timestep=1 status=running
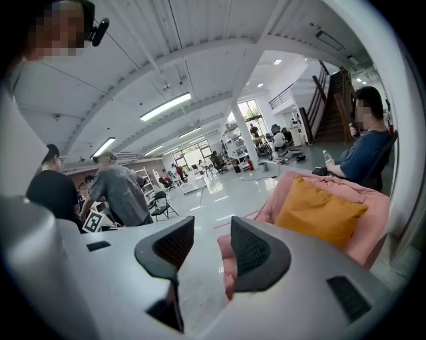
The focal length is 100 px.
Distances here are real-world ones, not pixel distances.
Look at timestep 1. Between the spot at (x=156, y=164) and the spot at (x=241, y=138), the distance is 4.14 m.
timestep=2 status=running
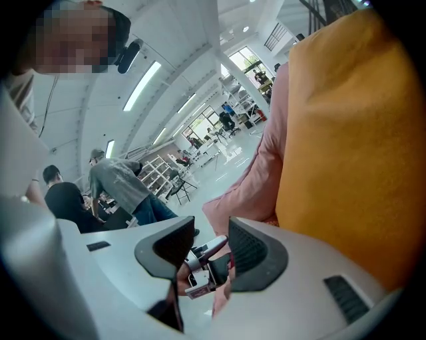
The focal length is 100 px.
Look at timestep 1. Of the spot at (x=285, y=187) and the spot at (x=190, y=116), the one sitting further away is the spot at (x=190, y=116).
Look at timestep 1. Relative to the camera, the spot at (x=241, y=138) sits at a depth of 4.03 m.
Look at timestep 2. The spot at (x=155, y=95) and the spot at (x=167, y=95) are 0.60 m apart.
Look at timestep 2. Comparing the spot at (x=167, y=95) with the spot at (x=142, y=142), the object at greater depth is the spot at (x=142, y=142).
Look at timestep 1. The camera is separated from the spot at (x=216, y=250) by 1.13 m.
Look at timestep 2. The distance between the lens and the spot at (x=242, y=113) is 3.51 m.
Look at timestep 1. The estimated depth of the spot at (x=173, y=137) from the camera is 4.47 m.
